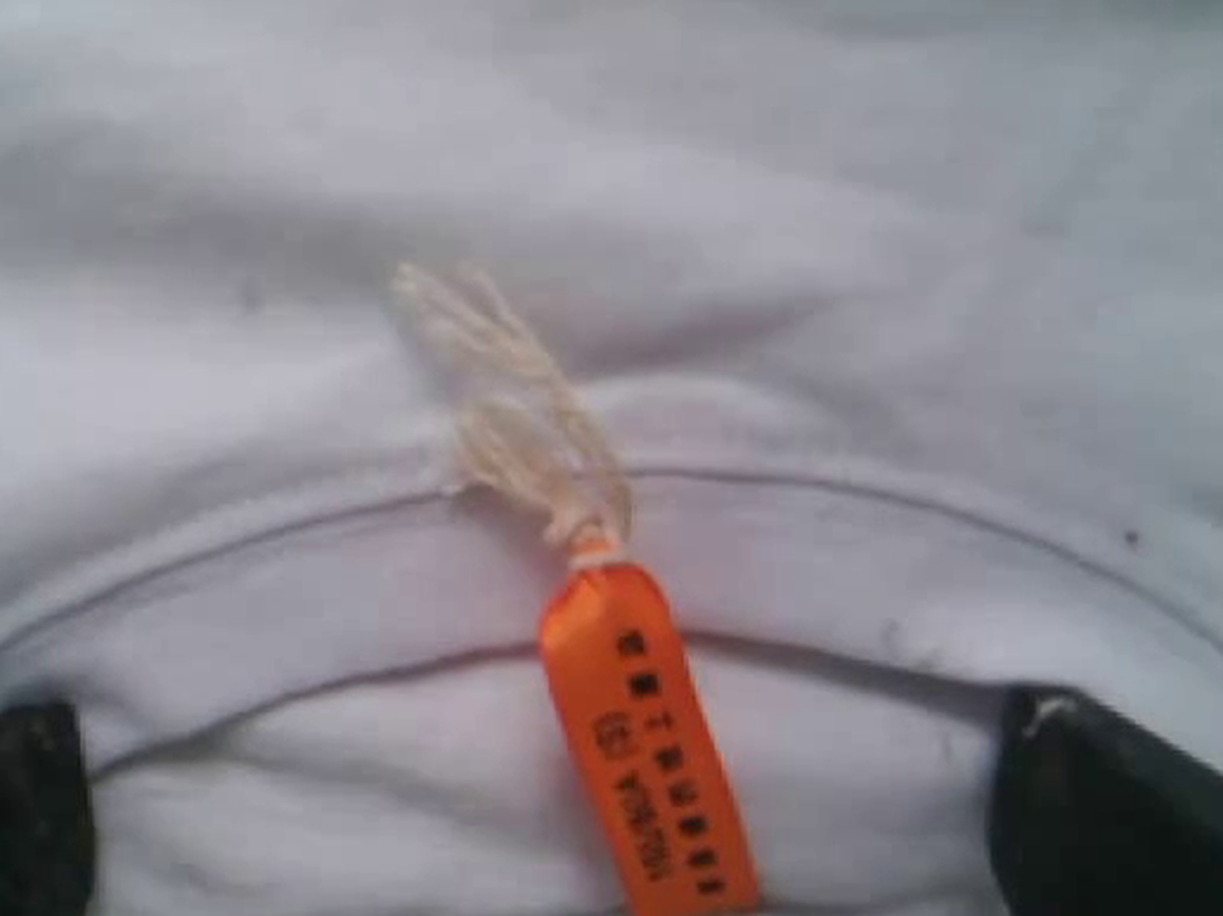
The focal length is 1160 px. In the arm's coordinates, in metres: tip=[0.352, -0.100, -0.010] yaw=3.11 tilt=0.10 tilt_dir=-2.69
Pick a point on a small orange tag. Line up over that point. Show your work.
Small orange tag: at (651, 746)
Spot straight below the gripper: (536, 751)
Error right in the image ≈ 0.010 m
Error up in the image ≈ 0.007 m
Image right, in the arm's axes = (cos(yaw), sin(yaw)) = (cos(3.11), sin(3.11)) = (-1.000, 0.032)
Image up, in the arm's axes = (-sin(yaw), cos(yaw)) = (-0.032, -1.000)
Move = error right * image right + error up * image up = 0.010 * (-1.000, 0.032) + 0.007 * (-0.032, -1.000) = (-0.010, -0.007) m
Goal = tip + move = (0.352, -0.100) + (-0.010, -0.007) = (0.342, -0.107) m
Length of the move = sqrt((-0.010)^2 + (-0.007)^2) = 0.012 m
Lined up to begin with (within 0.02 m)? 0.012 < 0.02, so yes
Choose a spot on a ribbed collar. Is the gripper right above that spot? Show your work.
Ribbed collar: at (247, 595)
Spot straight below the gripper: (536, 751)
Error right in the image ≈ -0.030 m
Error up in the image ≈ 0.018 m
Image right, in the arm's axes = (cos(yaw), sin(yaw)) = (cos(3.11), sin(3.11)) = (-1.000, 0.032)
Image up, in the arm's axes = (-sin(yaw), cos(yaw)) = (-0.032, -1.000)
Move = error right * image right + error up * image up = -0.030 * (-1.000, 0.032) + 0.018 * (-0.032, -1.000) = (0.029, -0.019) m
Goal = tip + move = (0.352, -0.100) + (0.029, -0.019) = (0.381, -0.119) m
Length of the move = sqrt(0.029^2 + (-0.019)^2) = 0.035 m
Lined up (within 0.02 m)? 0.035 >= 0.02, so no
